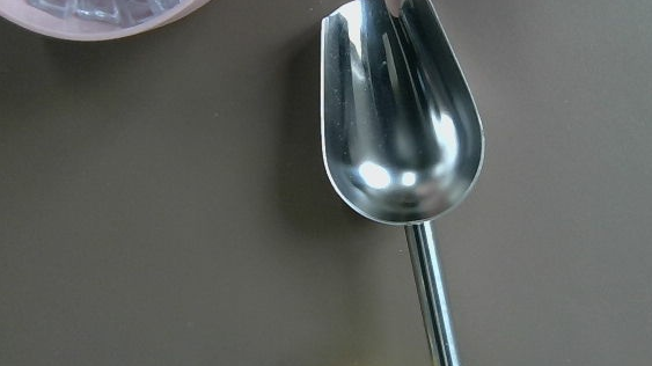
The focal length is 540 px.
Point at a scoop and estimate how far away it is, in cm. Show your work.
Pixel: (402, 134)
Opposite edges: (335, 189), (474, 181)
Size in pixels = √((474 - 335)² + (189 - 181)²) = 139 px
Real size ≈ 8.4 cm
Depth = focal length · real size / size in pixels = 540 · 8.4 / 139 = 32.6 cm
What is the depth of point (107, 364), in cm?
41.4
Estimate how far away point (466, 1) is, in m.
0.35
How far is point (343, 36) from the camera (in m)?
0.35
